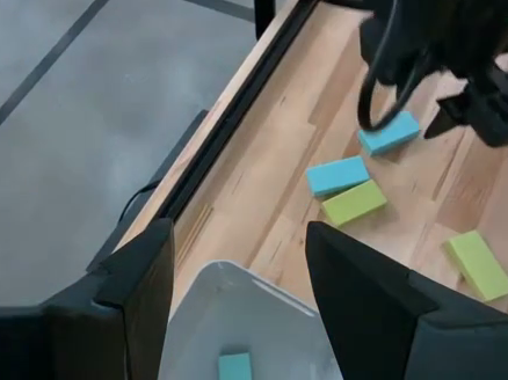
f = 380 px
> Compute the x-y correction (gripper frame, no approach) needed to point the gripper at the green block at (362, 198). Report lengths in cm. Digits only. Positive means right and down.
[14.0, 10.1]
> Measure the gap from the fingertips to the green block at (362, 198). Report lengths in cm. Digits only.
31.4
